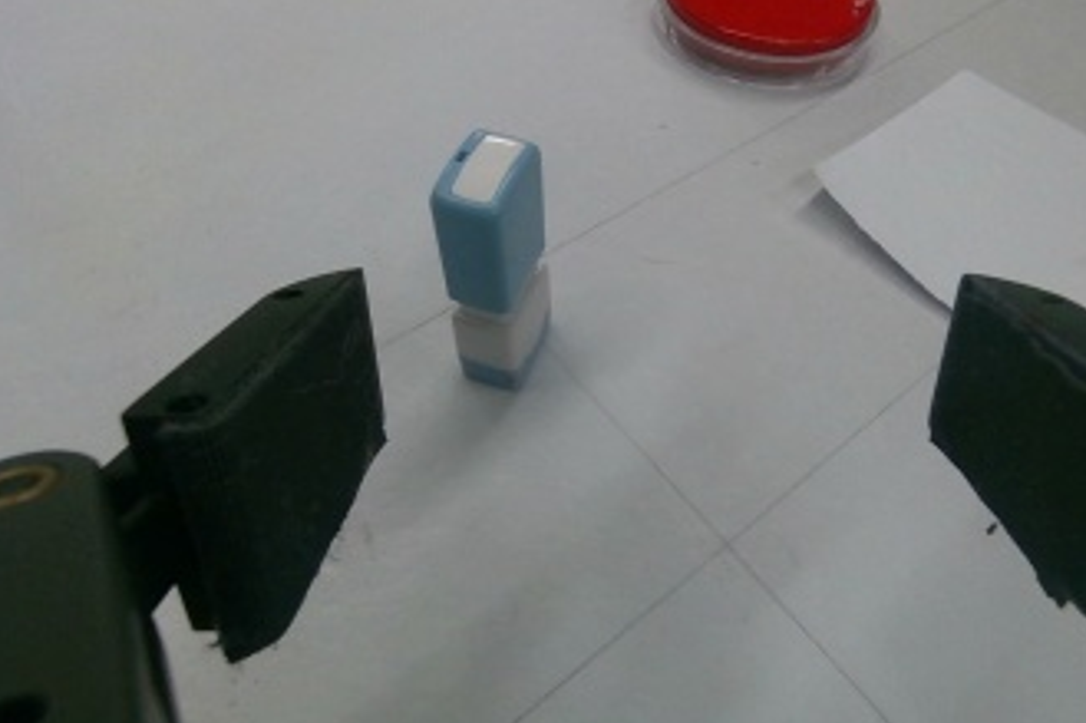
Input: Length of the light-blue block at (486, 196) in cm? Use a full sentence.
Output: Physically, the light-blue block at (486, 196) is about 3.5 cm in length.
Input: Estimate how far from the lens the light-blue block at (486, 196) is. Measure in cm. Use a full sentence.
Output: The camera sees the light-blue block at (486, 196) at a depth of 12.9 cm.
